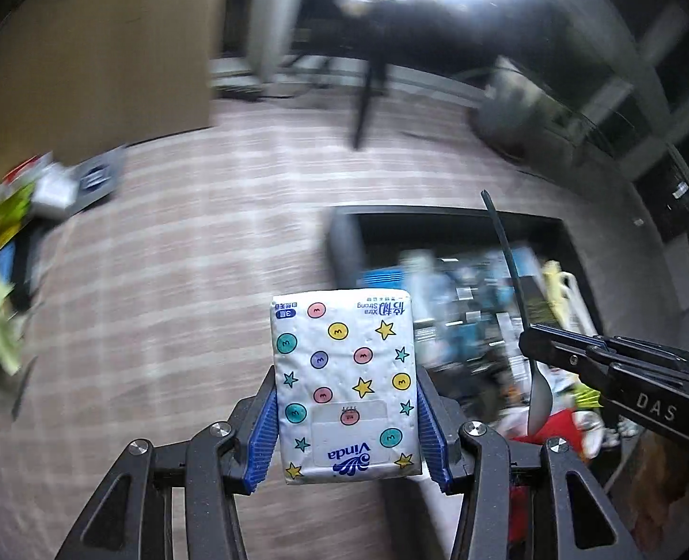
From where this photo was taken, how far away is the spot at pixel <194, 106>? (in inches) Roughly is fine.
10 in.
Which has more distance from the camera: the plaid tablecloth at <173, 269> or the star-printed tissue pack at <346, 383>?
The plaid tablecloth.
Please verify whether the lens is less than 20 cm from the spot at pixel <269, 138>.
No.
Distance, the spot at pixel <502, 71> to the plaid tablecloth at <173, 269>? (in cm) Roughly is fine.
49 cm.
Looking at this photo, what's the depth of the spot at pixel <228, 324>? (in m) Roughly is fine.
0.21 m.
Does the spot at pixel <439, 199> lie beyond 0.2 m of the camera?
Yes.
